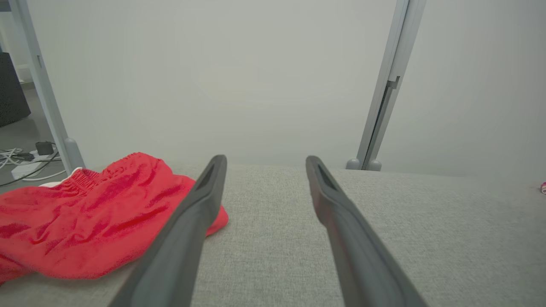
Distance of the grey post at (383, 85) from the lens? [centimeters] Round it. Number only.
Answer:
57
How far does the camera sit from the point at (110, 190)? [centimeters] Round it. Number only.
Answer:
23
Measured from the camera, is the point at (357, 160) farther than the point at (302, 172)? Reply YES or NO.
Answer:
YES
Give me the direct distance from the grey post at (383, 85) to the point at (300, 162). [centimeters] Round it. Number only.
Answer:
33
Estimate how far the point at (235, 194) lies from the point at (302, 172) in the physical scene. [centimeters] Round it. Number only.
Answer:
13
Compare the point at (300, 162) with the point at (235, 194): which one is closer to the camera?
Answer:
point at (235, 194)
